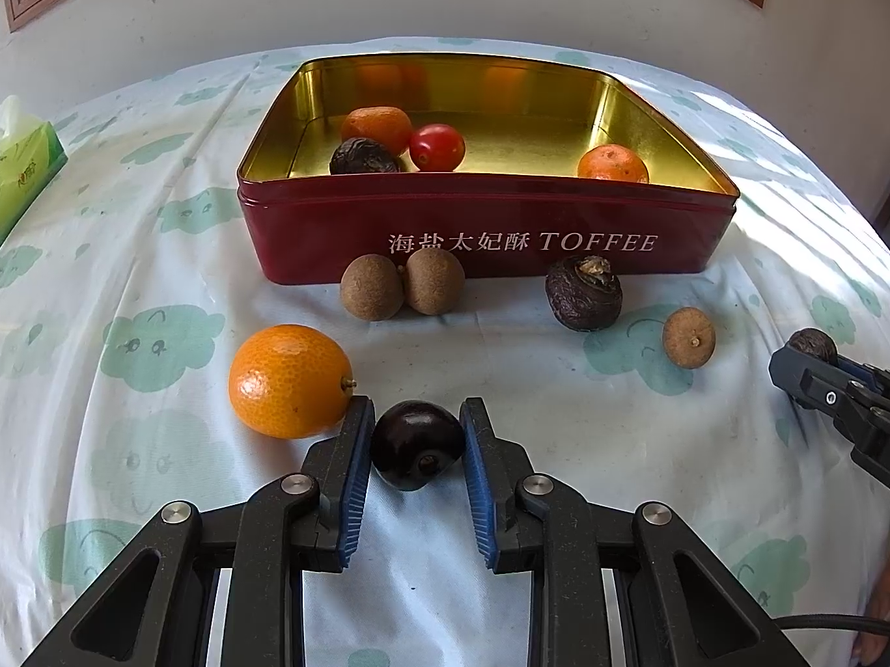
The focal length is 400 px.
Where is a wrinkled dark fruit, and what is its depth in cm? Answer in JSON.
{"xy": [583, 293], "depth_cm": 14.3}
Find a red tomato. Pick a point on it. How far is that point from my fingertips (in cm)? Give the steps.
Where the fingertips would meet: at (413, 408), depth ~ 13.1 cm
Red tomato: at (435, 149), depth ~ 20.6 cm
Ahead = object depth - fingertip depth = 20.6 - 13.1 = 7.5 cm
Right of the fingertips ~ 1.2 cm
Down from the fingertips ~ -11.8 cm
Total distance = sqrt(ahead**2 + right**2 + down**2) = sqrt(7.5**2 + 1.2**2 + (-11.8)**2) = 14.0 cm
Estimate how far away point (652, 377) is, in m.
0.138
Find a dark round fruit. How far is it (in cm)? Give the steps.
Position in the image: (417, 437)
Edges: (388, 410), (439, 473)
Size in pixels = sqrt((439 - 388)**2 + (473 - 410)**2) = 81 px
Physical size ~ 2.3 cm
Distance from the camera = focal length * physical size / size in pixels = 400 * 2.3 / 81 = 11.4 cm
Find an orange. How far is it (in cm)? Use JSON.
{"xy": [290, 384], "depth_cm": 10.4}
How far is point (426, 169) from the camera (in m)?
0.213
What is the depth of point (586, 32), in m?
0.536
